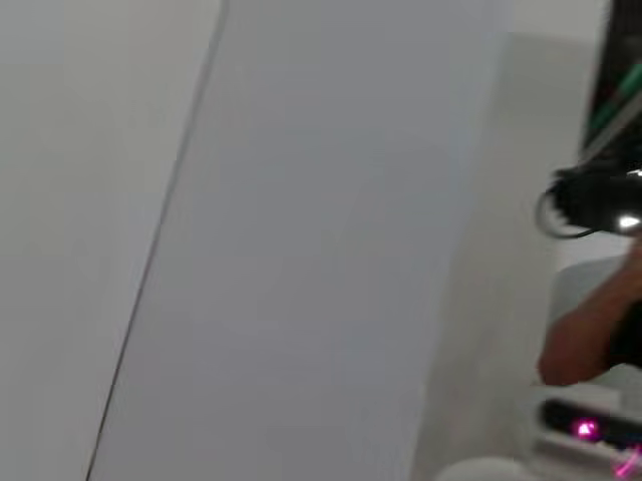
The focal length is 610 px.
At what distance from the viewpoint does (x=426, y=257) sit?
75.4 centimetres

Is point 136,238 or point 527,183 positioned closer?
point 136,238

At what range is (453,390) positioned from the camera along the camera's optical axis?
1286mm

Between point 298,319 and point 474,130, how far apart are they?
32.2 cm

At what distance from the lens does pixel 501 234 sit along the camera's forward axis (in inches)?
52.55

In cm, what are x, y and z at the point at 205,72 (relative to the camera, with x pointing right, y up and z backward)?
(-13.9, 21.7, -78.0)

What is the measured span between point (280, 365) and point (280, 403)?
45 mm

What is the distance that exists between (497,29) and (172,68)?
0.405 meters

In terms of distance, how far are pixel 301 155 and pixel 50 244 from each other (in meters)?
0.330

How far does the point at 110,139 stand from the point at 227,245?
8.22 inches

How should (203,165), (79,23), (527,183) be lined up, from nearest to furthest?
(79,23)
(203,165)
(527,183)

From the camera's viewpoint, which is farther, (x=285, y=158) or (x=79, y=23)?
(x=285, y=158)

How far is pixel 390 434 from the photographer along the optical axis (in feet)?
2.376

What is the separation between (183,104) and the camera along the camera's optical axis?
749mm

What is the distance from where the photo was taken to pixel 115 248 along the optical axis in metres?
0.675

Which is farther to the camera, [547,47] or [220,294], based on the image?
[547,47]

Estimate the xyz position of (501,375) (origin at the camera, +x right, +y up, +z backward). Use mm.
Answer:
(390, -277, -1285)

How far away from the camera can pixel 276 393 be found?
73.7cm

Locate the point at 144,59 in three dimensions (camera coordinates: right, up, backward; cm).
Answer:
(-17.5, 19.0, -63.7)

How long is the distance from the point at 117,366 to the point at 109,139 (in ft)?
0.947

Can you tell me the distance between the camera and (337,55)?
781mm

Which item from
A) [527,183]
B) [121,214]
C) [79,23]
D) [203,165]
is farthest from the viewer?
[527,183]

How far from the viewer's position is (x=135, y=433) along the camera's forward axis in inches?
29.02
